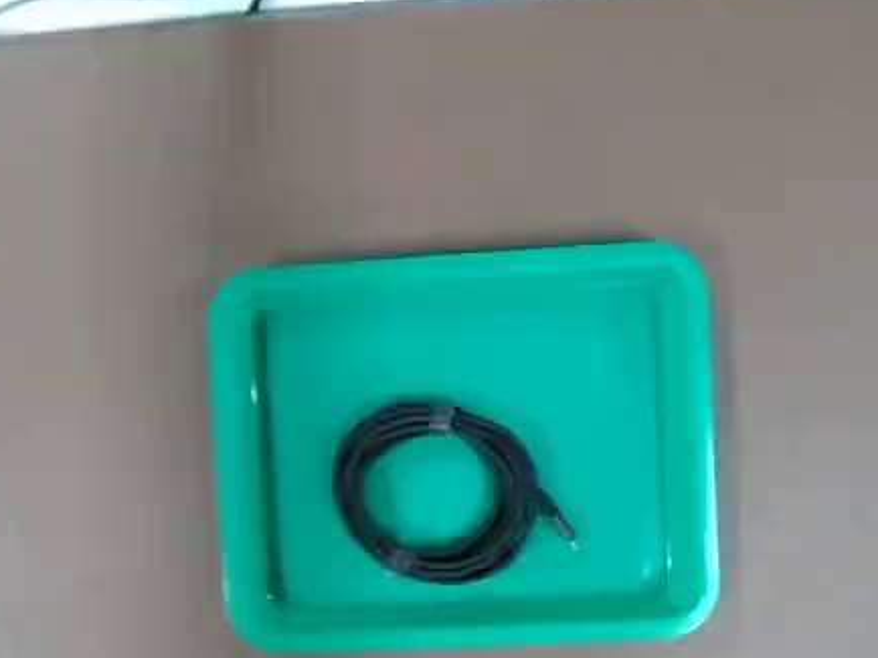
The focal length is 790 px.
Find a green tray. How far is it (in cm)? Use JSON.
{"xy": [577, 347], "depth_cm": 54.7}
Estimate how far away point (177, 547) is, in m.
0.574
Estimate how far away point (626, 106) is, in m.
0.538
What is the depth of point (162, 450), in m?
0.572
